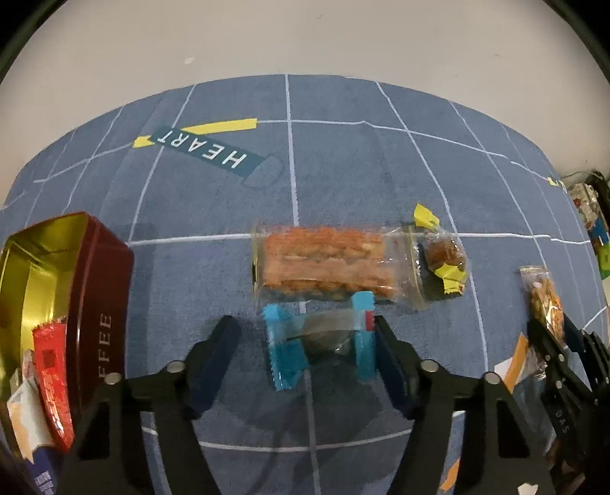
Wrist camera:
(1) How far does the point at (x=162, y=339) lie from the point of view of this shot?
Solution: 11.5 centimetres.
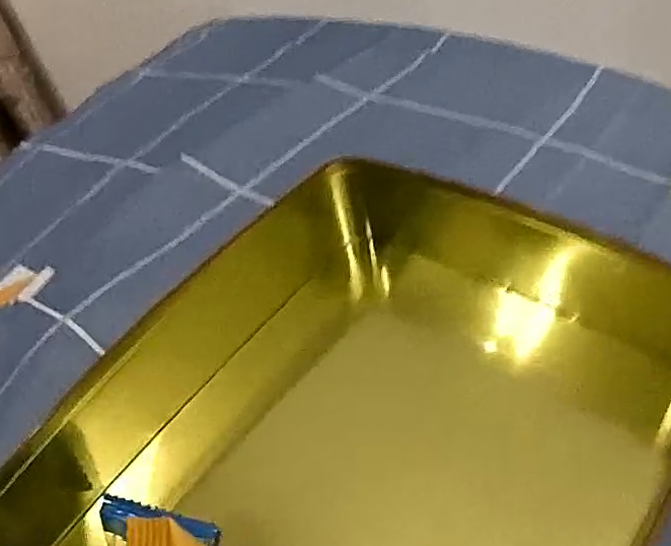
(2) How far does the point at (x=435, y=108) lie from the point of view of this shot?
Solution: 39.8 centimetres.
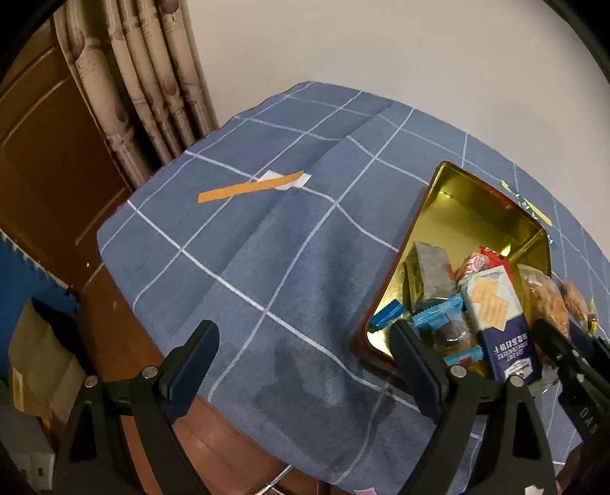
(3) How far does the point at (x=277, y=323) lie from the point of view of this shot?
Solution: 18.3 centimetres.
